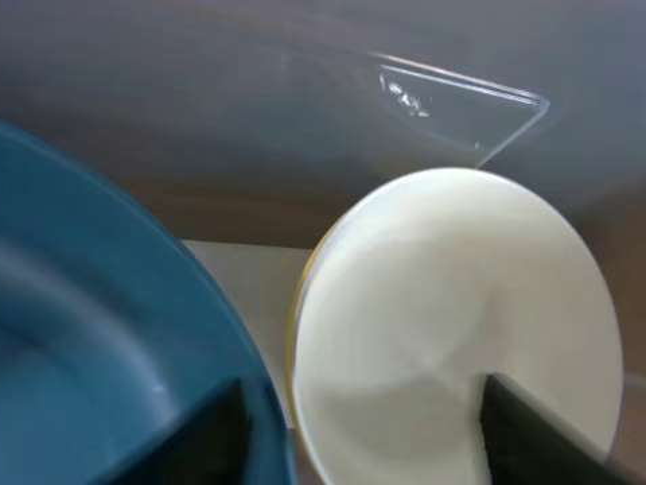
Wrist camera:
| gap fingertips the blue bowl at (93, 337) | 8.6 centimetres. |
